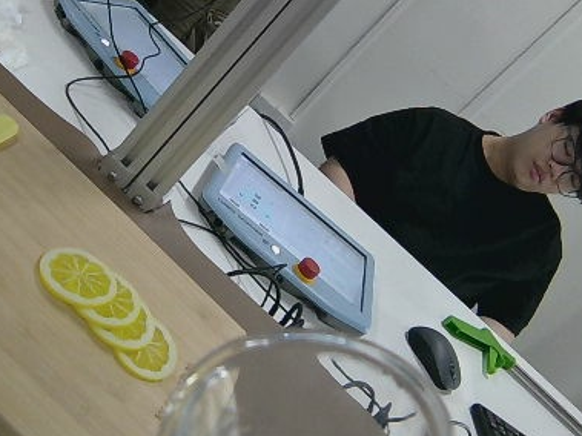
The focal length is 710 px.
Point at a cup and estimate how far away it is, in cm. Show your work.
Pixel: (289, 422)
Edge pixels: (162, 422), (449, 422)
Apparent size = 449 - 162 = 287 px
Physical size ≈ 5.3 cm
Depth = focal length × physical size / apparent size = 710 × 5.3 / 287 = 13.1 cm
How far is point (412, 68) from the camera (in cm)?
247.4
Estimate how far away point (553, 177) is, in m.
1.475
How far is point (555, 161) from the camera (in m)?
1.463
